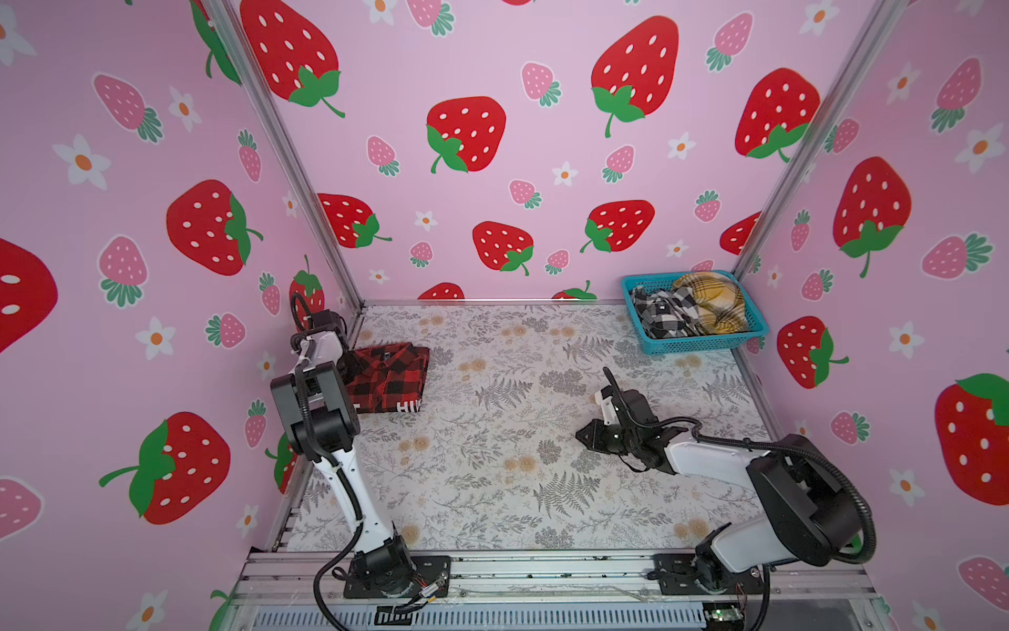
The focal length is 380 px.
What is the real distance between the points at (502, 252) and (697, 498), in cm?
80.7
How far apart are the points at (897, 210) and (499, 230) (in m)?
0.84
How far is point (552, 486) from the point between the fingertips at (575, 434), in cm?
12.9
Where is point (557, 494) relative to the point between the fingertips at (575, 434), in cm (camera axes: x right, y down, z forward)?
-4.8, 12.1, -5.3
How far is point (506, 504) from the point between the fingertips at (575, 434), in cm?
22.2
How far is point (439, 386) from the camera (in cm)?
104.3
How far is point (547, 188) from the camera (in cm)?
98.4
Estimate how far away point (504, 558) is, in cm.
78.5
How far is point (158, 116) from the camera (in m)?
0.58
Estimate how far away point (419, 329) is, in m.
1.17
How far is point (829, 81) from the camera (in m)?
0.80
